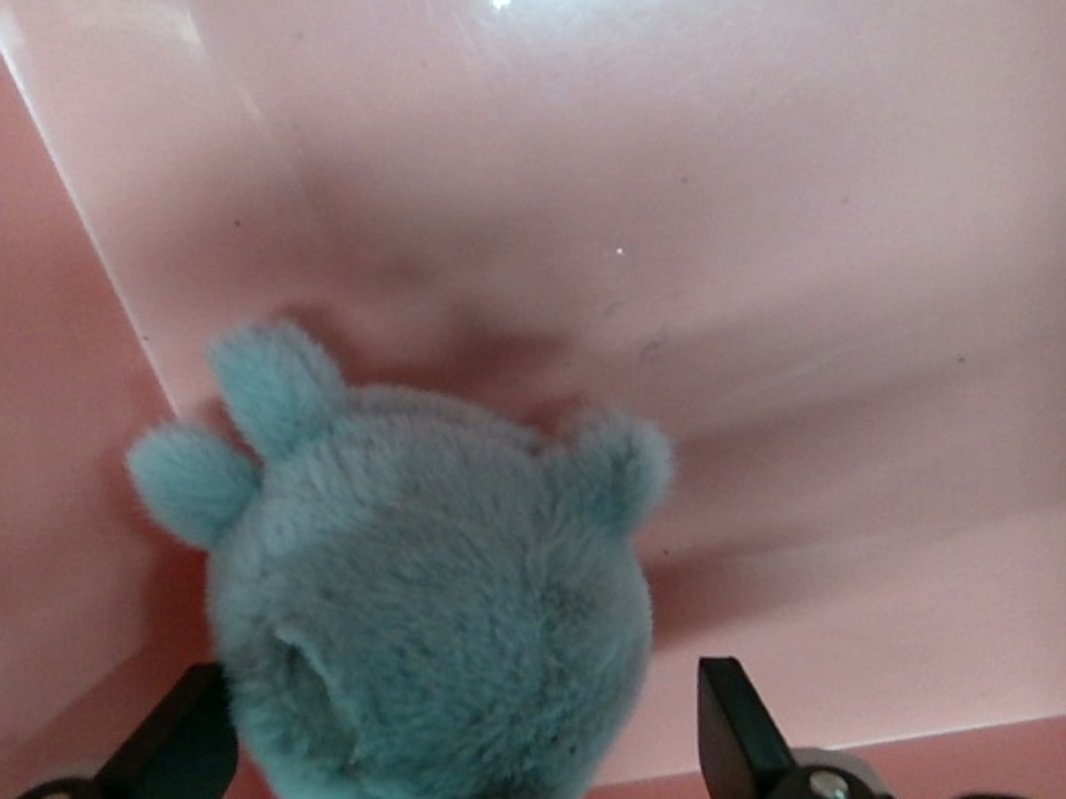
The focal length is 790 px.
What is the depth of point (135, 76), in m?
0.160
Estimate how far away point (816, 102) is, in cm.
15.4
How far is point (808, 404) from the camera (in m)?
0.179
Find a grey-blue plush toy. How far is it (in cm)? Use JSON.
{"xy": [433, 610], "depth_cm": 13.2}
